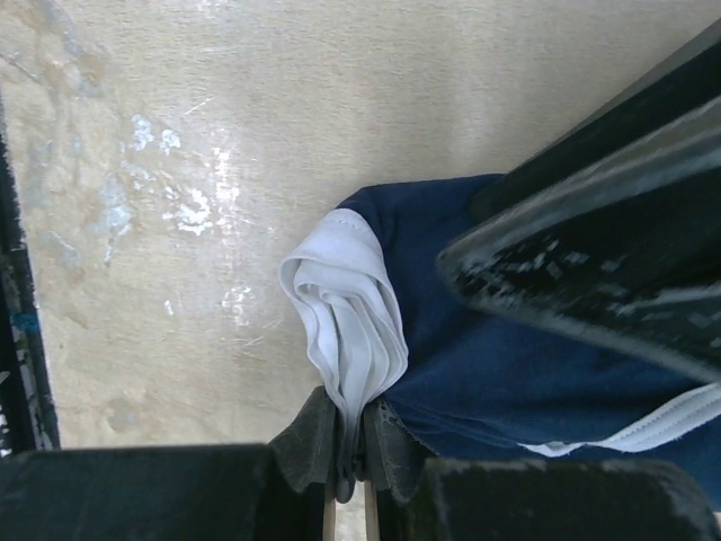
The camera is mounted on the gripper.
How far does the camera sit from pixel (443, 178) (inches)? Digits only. 5.3
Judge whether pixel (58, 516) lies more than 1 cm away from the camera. yep
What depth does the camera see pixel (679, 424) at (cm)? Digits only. 13.4
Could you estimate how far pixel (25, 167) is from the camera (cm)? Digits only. 14.0
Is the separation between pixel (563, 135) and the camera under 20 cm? yep
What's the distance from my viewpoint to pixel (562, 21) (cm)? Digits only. 12.3
